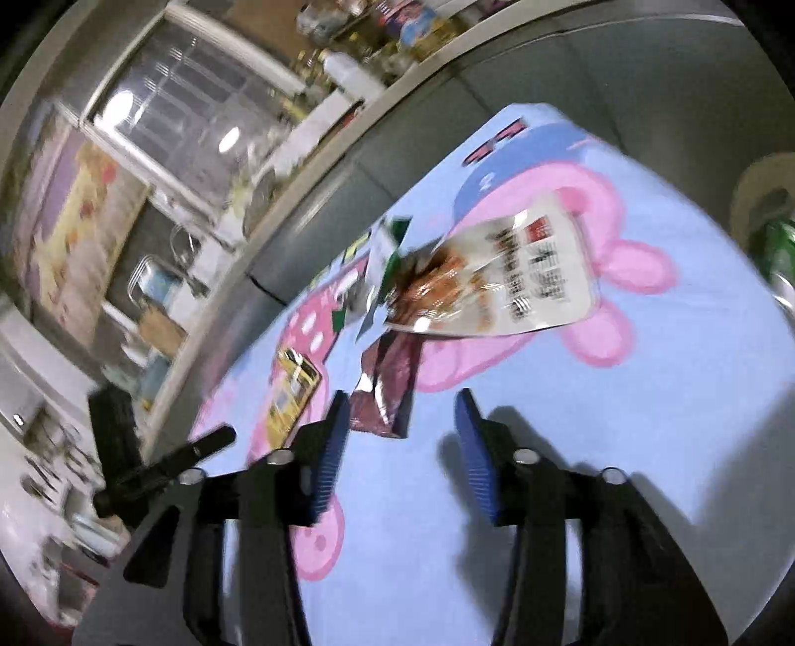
| depth of the yellow wrapper at pixel [291, 392] | 301 mm |
| the dark red wrapper at pixel [388, 388] long side | 66 mm |
| farther of the dark red wrapper at pixel [388, 388] and the white pouch | the dark red wrapper |
